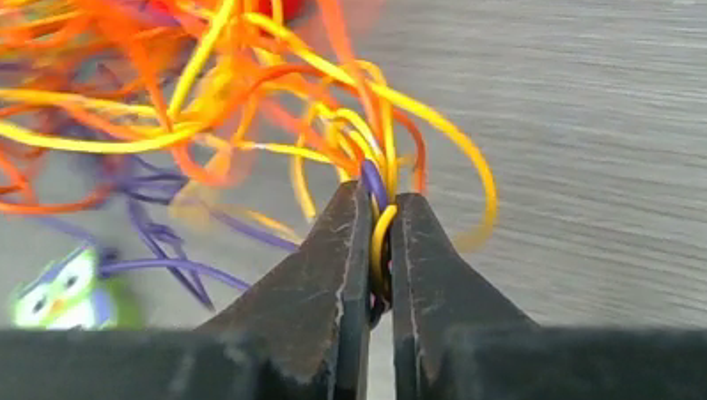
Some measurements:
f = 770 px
Operator: What is the Euclidean distance between the spot at x=706, y=296 and the spot at x=683, y=184, in millimetres? Roughly is fine. Write numbers in words.
Robot: Thirty-nine millimetres
Operator: Range to the spot at x=672, y=100, in millimetres? Roughly is fine. Write numbers in words.
Robot: Two hundred seventy-two millimetres
Operator: How far off is the spot at x=57, y=36 from whoever took this picture, in millimetres? Roughly is fine. Write numbers in words.
Robot: Two hundred twelve millimetres
Operator: So how far away from us is the spot at x=706, y=296 in this picture, in millimetres? Roughly is fine. Write numbers in words.
Robot: Two hundred forty-two millimetres
Operator: How far away does the spot at x=537, y=190 sit from the point where this was shot, in millimetres? Roughly is fine. Write numbers in words.
Robot: Two hundred eighty-four millimetres
